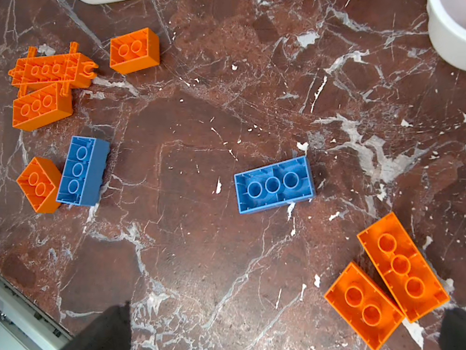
Prompt: Measuring horizontal pixel position from the image's left edge, is the blue brick at (271, 186) nearer to that edge than the orange brick at (356, 297)?
Response: yes

Prompt: Which side edge of the image does the blue brick at (271, 186) manage to be nearer to than the orange brick at (356, 297), right or left?
Response: left

Prompt: Viewing this photo on a small screen that starts at the top and scrolls down, which of the blue brick at (271, 186) or the orange brick at (356, 297) comes into view last?
Response: the orange brick

